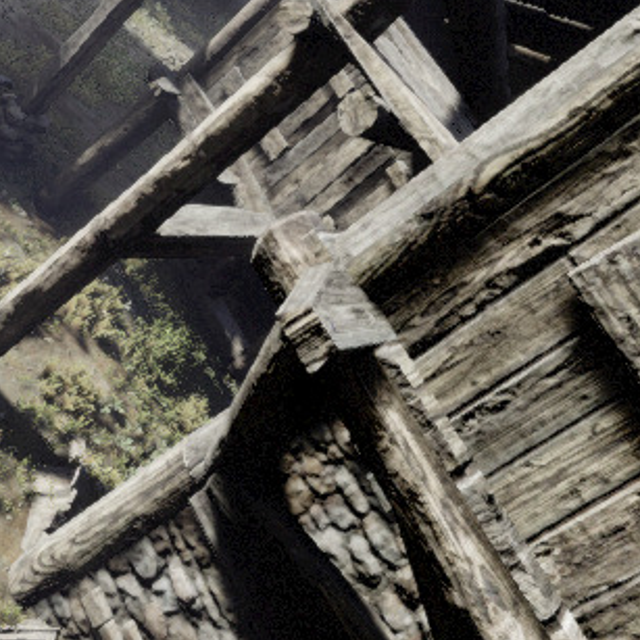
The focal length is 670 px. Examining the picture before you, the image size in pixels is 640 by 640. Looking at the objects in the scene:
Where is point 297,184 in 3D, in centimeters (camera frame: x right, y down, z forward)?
(-25, -169, 810)

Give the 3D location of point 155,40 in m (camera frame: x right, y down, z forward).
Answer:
(-4.25, -7.33, 17.01)

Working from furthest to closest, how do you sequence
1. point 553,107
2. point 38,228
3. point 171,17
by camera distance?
point 171,17 → point 38,228 → point 553,107

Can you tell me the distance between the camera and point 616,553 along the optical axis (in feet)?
7.11

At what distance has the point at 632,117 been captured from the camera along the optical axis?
2.00m

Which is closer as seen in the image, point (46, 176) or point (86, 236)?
point (86, 236)

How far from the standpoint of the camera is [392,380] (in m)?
2.38

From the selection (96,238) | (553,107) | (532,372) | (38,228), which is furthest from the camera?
(38,228)

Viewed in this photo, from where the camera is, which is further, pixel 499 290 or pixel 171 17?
pixel 171 17

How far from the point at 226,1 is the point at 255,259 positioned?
2459 centimetres

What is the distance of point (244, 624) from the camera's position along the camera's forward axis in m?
5.58

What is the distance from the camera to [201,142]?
5.51m

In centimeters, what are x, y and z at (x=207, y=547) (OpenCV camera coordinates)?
(-83, 171, 570)

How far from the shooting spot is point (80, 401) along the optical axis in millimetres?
8444

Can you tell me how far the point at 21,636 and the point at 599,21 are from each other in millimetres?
8296

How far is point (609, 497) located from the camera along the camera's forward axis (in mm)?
2165

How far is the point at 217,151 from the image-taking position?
5.51 m

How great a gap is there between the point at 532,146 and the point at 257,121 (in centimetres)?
361

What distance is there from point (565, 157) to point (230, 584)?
15.0 feet

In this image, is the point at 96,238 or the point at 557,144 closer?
the point at 557,144

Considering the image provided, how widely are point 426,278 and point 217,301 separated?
9704 mm

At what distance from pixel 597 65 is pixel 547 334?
2.99ft

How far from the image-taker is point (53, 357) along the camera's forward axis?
870 centimetres
